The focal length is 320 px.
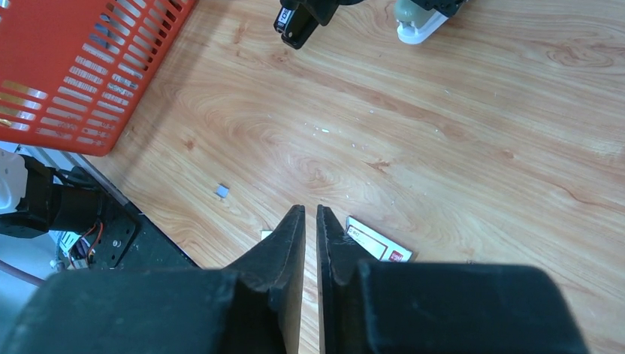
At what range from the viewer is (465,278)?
0.034 metres

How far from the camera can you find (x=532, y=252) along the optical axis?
0.254 m

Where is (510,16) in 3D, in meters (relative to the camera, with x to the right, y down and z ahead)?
(0.188, -0.152, 0.303)

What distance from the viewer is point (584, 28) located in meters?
0.275

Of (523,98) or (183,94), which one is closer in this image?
(523,98)

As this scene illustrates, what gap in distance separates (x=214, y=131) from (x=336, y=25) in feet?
0.664

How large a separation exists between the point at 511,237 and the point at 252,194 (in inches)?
10.26

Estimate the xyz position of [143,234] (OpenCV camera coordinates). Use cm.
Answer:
(-22.7, 7.7, 43.1)

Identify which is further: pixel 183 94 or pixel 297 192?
pixel 183 94

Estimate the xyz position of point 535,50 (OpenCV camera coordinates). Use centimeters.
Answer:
(20.1, -11.3, 28.7)

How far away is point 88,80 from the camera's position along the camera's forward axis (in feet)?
1.383

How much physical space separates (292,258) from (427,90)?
28.0 cm

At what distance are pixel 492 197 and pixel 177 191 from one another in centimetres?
36.6

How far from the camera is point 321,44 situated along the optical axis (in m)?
0.385

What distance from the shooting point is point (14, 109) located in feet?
1.221

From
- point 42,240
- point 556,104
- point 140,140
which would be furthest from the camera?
point 42,240

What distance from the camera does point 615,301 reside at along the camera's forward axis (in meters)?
0.229

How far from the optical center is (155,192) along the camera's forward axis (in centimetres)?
44.3

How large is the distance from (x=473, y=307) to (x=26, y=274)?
2.184ft

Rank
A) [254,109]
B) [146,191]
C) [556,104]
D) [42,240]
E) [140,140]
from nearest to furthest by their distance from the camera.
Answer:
[556,104], [254,109], [146,191], [140,140], [42,240]

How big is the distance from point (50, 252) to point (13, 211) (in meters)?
0.192

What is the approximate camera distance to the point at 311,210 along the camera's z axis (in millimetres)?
341

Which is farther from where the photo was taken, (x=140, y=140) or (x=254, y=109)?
(x=140, y=140)
